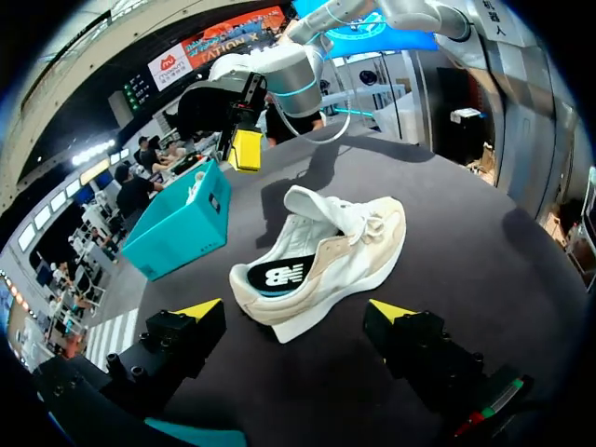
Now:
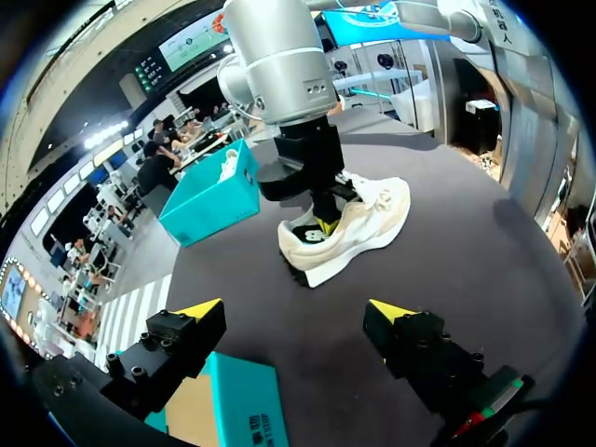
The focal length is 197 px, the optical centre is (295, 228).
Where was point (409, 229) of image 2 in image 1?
[405, 261]
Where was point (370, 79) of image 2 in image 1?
[352, 96]
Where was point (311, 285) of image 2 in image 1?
[282, 341]
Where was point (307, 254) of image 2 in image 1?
[271, 309]
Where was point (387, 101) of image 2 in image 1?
[370, 117]
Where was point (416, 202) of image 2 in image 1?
[413, 227]
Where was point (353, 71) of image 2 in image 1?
[335, 89]
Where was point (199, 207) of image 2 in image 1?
[160, 238]
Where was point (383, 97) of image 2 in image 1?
[365, 114]
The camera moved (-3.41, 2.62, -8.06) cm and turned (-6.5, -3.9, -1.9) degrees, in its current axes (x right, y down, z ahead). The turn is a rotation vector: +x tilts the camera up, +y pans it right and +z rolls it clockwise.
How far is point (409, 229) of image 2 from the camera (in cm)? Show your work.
In image 1: (405, 261)
Lens distortion: too large to triangulate
Depth by eye: about 34.0 cm
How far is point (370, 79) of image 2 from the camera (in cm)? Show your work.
In image 1: (352, 96)
Lens distortion: too large to triangulate
Depth by eye: about 163.2 cm
